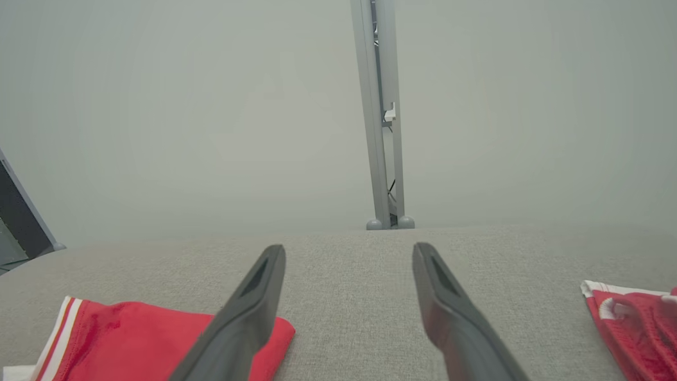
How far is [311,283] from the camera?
1.163 ft

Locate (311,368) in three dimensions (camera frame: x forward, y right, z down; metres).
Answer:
(0.246, -0.023, 0.147)

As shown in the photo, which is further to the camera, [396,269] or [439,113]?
[439,113]

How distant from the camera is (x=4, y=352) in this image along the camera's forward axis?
0.333 metres

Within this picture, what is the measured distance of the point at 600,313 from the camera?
234 mm

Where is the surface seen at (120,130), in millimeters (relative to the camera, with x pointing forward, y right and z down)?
(798, -535, -146)

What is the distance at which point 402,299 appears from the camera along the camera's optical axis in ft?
1.007

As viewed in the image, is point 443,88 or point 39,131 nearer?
point 443,88

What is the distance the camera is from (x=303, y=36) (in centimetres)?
66.6

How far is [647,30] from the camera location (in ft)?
1.786

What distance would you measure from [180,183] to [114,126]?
20.2cm

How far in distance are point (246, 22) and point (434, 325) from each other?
0.730m

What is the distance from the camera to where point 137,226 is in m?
0.897

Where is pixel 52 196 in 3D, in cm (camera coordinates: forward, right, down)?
(90.7, -82.4, 1.7)

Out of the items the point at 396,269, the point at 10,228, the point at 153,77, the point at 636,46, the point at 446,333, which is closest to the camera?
the point at 446,333

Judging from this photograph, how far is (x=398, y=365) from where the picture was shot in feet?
0.777

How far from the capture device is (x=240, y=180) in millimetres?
793

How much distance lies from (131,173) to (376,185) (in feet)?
2.081

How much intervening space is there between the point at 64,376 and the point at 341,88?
62.0 cm

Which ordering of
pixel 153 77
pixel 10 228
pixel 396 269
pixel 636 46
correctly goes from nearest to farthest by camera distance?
1. pixel 396 269
2. pixel 636 46
3. pixel 153 77
4. pixel 10 228

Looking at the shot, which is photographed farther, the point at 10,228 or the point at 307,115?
the point at 10,228

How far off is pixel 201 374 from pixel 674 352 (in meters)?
0.302

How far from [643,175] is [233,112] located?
88.0cm
